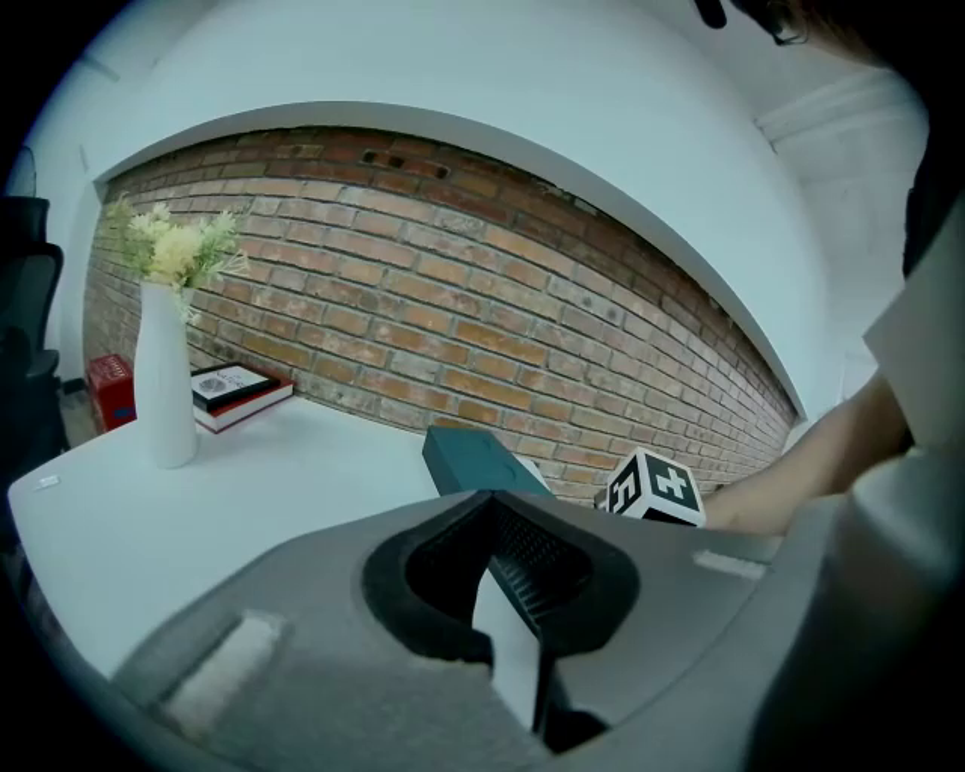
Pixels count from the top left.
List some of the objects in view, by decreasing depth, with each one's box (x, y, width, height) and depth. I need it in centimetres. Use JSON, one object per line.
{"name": "teal box", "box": [422, 427, 130, 69], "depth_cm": 36.5}
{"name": "black and white cube", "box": [606, 448, 100, 80], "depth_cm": 14.9}

